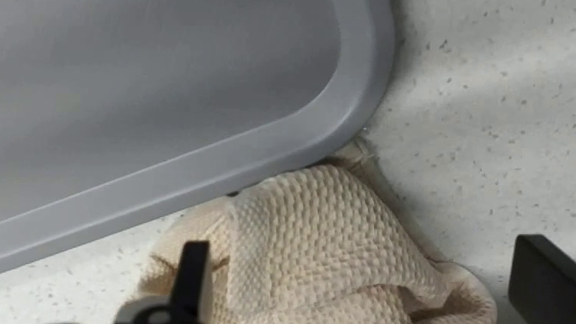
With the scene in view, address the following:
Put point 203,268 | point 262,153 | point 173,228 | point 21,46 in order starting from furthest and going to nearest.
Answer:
point 173,228 → point 262,153 → point 21,46 → point 203,268

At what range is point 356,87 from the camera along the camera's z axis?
0.25m

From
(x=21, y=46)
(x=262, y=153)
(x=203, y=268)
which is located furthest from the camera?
(x=262, y=153)

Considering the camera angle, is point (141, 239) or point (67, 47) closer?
point (67, 47)

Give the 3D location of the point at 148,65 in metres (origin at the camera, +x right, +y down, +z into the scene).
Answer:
(-0.061, -0.042, 0.242)

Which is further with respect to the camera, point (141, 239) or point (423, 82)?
point (141, 239)

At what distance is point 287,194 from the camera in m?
0.26

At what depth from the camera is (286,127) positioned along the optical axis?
0.27m

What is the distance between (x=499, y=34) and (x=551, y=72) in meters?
0.04

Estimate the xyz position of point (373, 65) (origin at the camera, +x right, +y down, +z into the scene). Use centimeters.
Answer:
(3.6, -4.1, 24.2)

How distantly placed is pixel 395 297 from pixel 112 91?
0.548 ft

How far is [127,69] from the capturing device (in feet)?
0.79

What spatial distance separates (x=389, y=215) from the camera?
280mm

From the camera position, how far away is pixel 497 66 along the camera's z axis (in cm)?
27.1

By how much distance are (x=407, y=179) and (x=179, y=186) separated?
0.12 metres

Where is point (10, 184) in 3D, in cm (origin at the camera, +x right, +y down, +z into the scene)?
(-13.7, 1.1, 26.7)

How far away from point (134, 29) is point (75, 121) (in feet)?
0.18

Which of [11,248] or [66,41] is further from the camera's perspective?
[11,248]

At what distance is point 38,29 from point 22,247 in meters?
0.11

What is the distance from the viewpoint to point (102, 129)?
25.7 centimetres

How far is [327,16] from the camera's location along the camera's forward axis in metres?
0.24

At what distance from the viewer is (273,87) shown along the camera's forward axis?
10.08 inches
